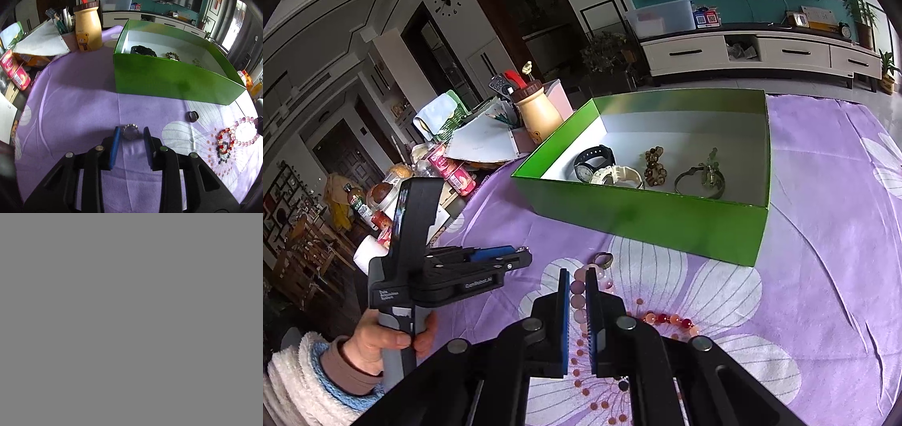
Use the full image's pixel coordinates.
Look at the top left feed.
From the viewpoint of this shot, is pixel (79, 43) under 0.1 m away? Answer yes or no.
no

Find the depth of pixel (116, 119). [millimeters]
138

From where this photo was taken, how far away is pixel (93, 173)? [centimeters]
5.2

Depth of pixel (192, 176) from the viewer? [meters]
0.045

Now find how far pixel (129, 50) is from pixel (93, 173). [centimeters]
25.2

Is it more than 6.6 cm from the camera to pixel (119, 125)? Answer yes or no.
yes

